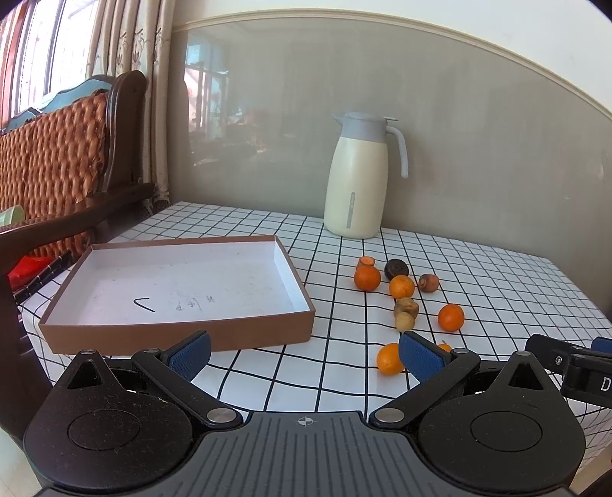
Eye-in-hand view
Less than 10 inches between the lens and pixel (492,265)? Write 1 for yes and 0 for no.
0
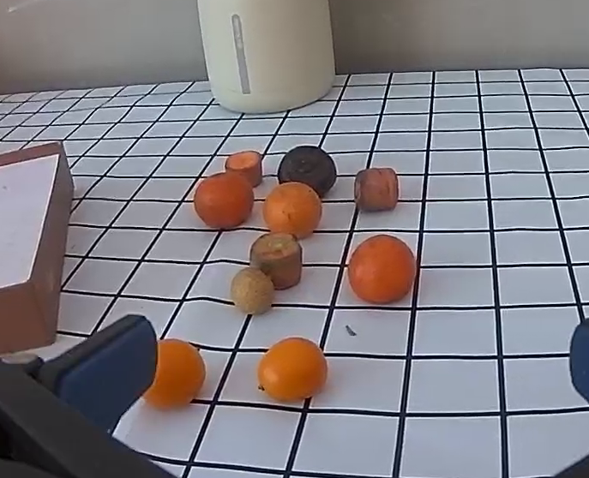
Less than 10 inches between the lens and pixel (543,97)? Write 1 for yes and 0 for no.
0
